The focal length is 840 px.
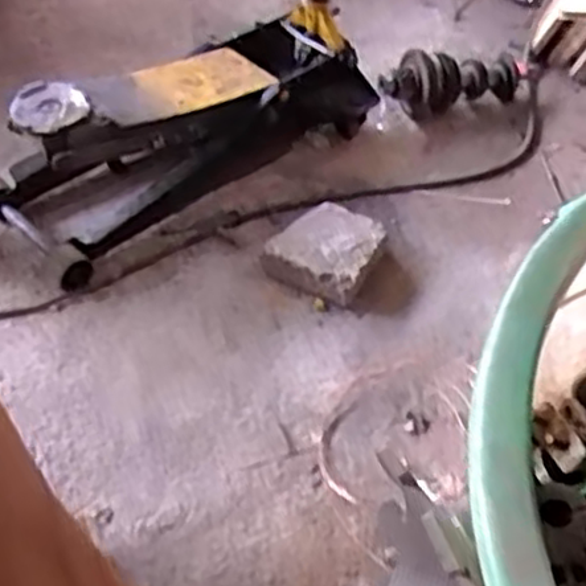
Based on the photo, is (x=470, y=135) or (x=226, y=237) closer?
(x=226, y=237)

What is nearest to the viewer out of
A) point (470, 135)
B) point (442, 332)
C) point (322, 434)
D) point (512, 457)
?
point (512, 457)

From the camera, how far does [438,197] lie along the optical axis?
4.878ft

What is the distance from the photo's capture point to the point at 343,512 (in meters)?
1.043

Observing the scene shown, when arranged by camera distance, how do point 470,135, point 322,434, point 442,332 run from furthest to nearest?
point 470,135 > point 442,332 > point 322,434

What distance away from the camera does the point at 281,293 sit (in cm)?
130.1

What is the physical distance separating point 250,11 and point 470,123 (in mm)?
637

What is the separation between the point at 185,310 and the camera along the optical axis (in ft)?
4.185

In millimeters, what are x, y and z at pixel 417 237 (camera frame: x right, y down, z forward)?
(211, -94, 1420)

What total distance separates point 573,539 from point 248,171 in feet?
3.436

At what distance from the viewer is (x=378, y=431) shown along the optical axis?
1140 millimetres

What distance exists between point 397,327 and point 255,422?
0.277 metres

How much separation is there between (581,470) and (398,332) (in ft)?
2.141

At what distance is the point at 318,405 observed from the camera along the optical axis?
1.159 metres

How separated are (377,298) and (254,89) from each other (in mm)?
417

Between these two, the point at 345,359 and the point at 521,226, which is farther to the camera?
the point at 521,226

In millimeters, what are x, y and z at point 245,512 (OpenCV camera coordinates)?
(-58, 268, 1044)

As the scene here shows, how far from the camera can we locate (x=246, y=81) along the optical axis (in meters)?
1.421

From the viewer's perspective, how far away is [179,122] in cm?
130.2

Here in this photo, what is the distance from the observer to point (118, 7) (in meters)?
1.829

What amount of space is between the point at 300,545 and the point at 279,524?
36mm

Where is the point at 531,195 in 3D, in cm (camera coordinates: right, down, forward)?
(43.0, -17.6, 149.7)
